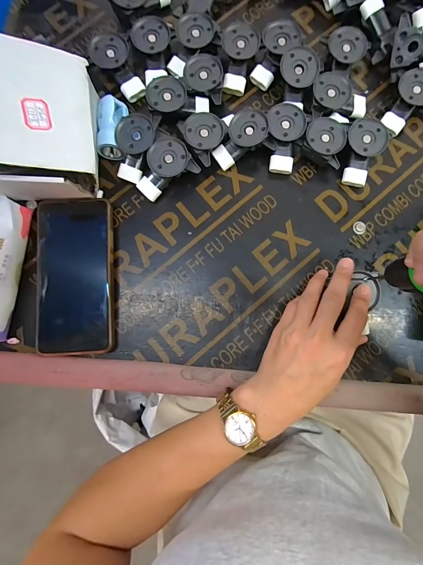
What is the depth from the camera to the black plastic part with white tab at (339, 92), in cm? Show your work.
Opposite edges: (313, 84), (366, 109)
True span across the line of sight ≈ 6.7 cm
Span in pixels = √((366 - 313)² + (109 - 84)²) = 59 px
Focal length ≈ 270 px
Distance = focal length × true span / span in pixels = 270 × 6.7 / 59 = 30.7 cm
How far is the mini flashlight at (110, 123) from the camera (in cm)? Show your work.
Opposite edges: (114, 97), (107, 159)
True span across the line of sight ≈ 7.1 cm
Span in pixels = √((114 - 107)² + (159 - 97)²) = 62 px
Distance = focal length × true span / span in pixels = 270 × 7.1 / 62 = 30.9 cm
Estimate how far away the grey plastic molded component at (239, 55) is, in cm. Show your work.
Opposite edges: (239, 22), (242, 96)
True span across the line of sight ≈ 8.5 cm
Span in pixels = √((242 - 239)² + (96 - 22)²) = 74 px
Distance = focal length × true span / span in pixels = 270 × 8.5 / 74 = 31.0 cm
